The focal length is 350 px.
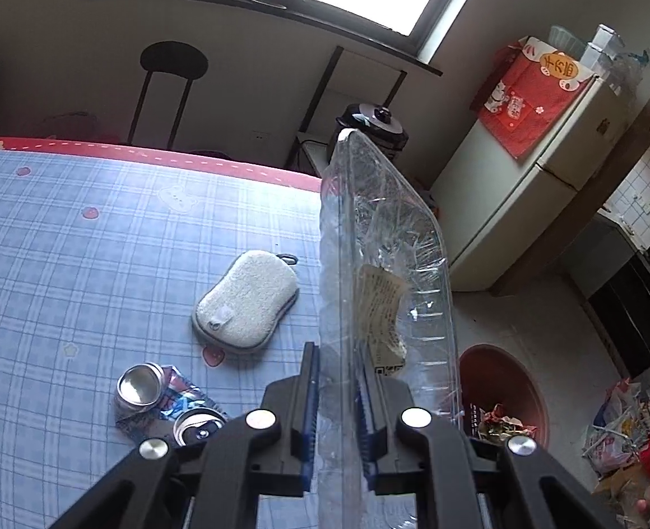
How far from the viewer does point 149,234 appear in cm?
42.4

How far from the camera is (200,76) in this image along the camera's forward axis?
0.95m

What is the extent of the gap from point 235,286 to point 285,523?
10.64 inches

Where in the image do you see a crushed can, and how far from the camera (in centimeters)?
[161,403], 28.5 centimeters

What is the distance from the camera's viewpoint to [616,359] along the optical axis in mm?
2187

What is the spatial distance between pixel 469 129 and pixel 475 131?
0.723ft

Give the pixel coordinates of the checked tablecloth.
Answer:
[27,274]

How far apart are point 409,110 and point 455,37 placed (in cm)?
45.2

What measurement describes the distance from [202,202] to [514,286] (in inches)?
82.35

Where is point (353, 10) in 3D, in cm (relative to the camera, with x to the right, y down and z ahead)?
(11.7, -113.0, 123.1)

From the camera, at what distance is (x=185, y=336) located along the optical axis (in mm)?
354

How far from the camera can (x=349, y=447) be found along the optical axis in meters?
0.09

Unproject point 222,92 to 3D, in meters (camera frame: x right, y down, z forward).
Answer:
(-0.417, -0.692, 1.226)

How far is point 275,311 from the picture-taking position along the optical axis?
40.4cm

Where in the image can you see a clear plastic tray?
(385,302)

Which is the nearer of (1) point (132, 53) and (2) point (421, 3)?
(1) point (132, 53)

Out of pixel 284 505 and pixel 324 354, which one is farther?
pixel 284 505

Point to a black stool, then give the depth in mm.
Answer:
(174, 59), 897 mm

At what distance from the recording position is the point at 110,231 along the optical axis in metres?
0.40

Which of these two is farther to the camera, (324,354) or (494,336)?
(494,336)

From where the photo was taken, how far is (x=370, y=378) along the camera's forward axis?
0.314 feet
